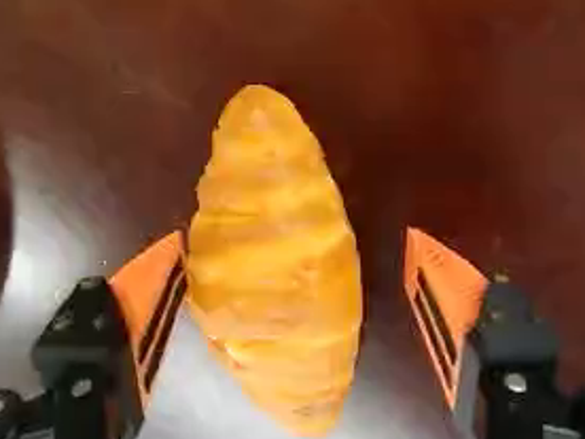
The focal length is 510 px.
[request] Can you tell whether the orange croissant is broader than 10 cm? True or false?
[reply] False.
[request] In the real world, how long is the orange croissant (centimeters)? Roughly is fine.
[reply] ~12 cm.
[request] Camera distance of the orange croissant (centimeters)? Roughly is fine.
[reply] ~17 cm.
